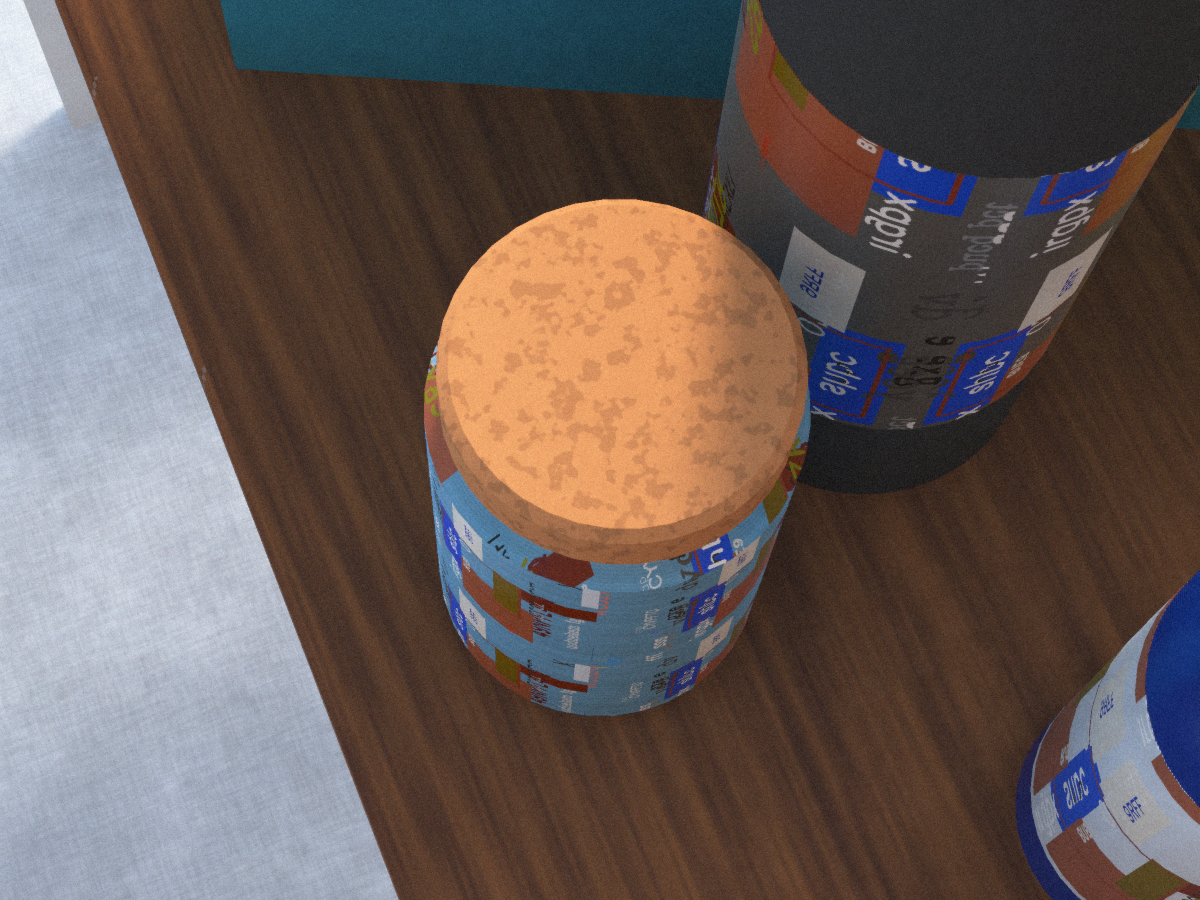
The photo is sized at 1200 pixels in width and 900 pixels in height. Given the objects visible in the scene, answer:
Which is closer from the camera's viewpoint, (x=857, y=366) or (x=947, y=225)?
(x=947, y=225)

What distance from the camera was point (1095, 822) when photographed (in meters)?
0.41

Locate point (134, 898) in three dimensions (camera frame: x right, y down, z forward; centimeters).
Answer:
(-27.9, 26.9, 134.8)

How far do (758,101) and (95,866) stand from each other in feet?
3.54

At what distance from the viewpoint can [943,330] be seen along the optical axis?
401mm

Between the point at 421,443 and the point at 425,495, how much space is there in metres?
0.01

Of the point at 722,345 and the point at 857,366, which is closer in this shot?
the point at 722,345

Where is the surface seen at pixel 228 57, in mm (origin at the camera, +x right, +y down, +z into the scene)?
(-86, -90, 517)

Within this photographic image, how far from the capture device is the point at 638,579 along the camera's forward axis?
376 mm

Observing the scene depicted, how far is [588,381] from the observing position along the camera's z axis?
1.208 feet

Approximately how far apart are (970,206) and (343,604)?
0.18 metres

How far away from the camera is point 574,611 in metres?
0.39

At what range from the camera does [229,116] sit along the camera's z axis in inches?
20.16

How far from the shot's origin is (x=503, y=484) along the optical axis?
36.2 centimetres

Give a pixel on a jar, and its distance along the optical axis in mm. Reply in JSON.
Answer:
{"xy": [612, 451], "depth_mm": 364}

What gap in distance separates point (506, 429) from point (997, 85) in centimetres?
9.8

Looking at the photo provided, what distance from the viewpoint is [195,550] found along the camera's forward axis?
1.42 meters

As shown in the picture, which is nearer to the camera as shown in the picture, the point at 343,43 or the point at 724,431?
the point at 724,431
